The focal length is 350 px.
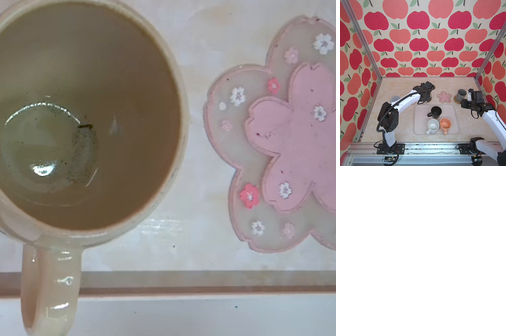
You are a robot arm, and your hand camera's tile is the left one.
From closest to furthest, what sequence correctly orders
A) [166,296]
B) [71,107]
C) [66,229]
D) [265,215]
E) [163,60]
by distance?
[66,229] → [163,60] → [71,107] → [166,296] → [265,215]

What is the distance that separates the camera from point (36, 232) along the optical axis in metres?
0.119

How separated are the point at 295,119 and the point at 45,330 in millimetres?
227

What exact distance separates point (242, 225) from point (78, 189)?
0.120 metres

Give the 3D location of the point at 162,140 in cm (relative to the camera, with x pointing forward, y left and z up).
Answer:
(15.0, 0.3, 1.0)

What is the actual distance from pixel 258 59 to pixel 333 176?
9.4cm

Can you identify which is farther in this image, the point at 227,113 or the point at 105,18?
the point at 227,113

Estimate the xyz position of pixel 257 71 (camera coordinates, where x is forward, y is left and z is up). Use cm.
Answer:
(28.6, -5.5, 6.0)

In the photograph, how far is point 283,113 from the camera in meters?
0.292

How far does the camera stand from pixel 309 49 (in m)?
0.306

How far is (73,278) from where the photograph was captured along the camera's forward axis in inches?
5.23

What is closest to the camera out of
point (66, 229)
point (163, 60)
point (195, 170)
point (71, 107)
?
point (66, 229)

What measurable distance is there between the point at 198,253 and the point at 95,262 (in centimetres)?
7.2

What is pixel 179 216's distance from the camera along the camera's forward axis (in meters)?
0.253

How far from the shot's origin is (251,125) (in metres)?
0.280

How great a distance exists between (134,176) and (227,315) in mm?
148

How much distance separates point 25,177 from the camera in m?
0.198

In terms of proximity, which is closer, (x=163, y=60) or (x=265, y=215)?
(x=163, y=60)

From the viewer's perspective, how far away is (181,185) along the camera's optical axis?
0.836 feet

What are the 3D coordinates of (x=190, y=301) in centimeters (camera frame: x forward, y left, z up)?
(24.9, -1.3, -8.3)

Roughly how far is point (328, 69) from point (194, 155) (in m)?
0.116

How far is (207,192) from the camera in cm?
26.3

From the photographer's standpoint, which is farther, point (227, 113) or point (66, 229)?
point (227, 113)
